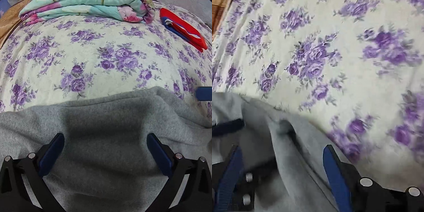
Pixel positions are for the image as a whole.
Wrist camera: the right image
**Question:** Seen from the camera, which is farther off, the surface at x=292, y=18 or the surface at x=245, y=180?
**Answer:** The surface at x=292, y=18 lies farther out.

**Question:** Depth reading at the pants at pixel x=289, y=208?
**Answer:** The camera is 16.7 centimetres from the pants at pixel x=289, y=208.

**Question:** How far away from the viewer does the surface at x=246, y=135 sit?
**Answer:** Around 23.4 centimetres.

